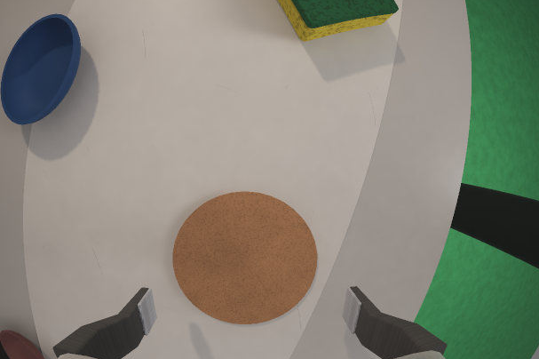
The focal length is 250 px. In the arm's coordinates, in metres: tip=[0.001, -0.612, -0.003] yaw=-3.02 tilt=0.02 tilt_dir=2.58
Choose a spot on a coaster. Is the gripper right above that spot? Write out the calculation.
Coaster: pixel (244, 258)
Spot straight below the gripper: (248, 278)
Offset right in the image ≈ -0.002 m
Offset up in the image ≈ 0.014 m
Image right, in the arm's axes = (cos(yaw), sin(yaw)) = (cos(-3.02), sin(-3.02)) = (-0.993, -0.121)
Image up, in the arm's axes = (-sin(yaw), cos(yaw)) = (0.121, -0.993)
Move = offset right × image right + offset up × image up = -0.002 × (-0.993, -0.121) + 0.014 × (0.121, -0.993) = (0.004, -0.014) m
Goal = tip + move = (0.001, -0.612) + (0.004, -0.014) = (0.005, -0.626) m
Length of the move = √(0.004² + (-0.014)²) = 0.015 m
Lined up (within 0.02 m)? 0.015 < 0.02, so yes
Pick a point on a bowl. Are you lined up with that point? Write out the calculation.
Bowl: pixel (40, 69)
Spot straight below the gripper: (248, 278)
Offset right in the image ≈ -0.157 m
Offset up in the image ≈ 0.154 m
Image right, in the arm's axes = (cos(yaw), sin(yaw)) = (cos(-3.02), sin(-3.02)) = (-0.993, -0.121)
Image up, in the arm's axes = (-sin(yaw), cos(yaw)) = (0.121, -0.993)
Move = offset right × image right + offset up × image up = -0.157 × (-0.993, -0.121) + 0.154 × (0.121, -0.993) = (0.175, -0.134) m
Goal = tip + move = (0.001, -0.612) + (0.175, -0.134) = (0.176, -0.746) m
Length of the move = √(0.175² + (-0.134)²) = 0.220 m
Lined up (within 0.02 m)? 0.220 ≥ 0.02, so no
